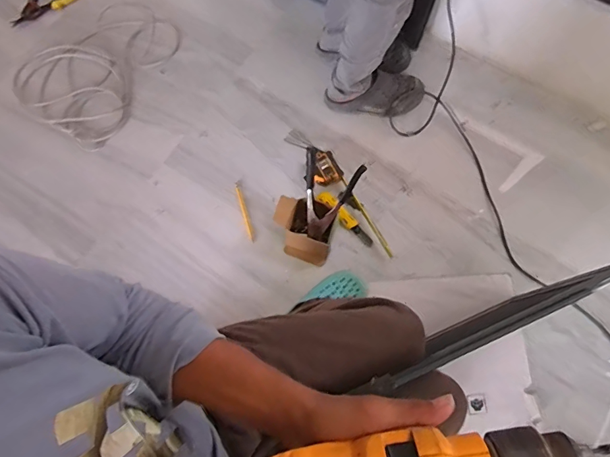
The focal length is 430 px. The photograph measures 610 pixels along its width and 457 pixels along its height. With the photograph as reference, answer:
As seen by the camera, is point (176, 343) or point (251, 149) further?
point (251, 149)

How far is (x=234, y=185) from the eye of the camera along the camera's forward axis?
3.952 feet

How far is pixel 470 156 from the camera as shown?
120.0cm

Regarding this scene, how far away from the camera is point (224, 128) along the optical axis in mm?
1253

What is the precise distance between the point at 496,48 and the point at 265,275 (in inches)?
35.73

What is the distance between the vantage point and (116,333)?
1.210ft

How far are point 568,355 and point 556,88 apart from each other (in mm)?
717

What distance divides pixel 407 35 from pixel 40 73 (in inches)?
44.65

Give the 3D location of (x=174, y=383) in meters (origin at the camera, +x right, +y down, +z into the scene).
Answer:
(-0.113, 0.134, 0.370)

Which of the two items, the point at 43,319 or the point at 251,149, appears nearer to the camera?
the point at 43,319

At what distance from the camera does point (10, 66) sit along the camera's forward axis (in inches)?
54.00

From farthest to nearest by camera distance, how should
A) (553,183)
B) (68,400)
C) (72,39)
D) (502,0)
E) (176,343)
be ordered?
(72,39), (553,183), (502,0), (176,343), (68,400)

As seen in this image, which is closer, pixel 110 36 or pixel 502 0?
pixel 502 0

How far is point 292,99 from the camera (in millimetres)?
1266

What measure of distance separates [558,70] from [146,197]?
1182mm

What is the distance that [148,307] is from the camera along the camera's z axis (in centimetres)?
38.5

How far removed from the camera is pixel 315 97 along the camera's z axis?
125.9 cm

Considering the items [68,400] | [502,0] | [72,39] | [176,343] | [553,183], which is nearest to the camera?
[68,400]

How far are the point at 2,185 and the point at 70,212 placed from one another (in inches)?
8.68

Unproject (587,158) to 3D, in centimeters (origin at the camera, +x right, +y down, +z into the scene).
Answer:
(82.3, -20.6, 123.3)

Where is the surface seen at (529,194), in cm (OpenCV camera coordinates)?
(66.0, -10.1, 124.6)

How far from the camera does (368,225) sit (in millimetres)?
1156

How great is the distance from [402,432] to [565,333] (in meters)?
0.92
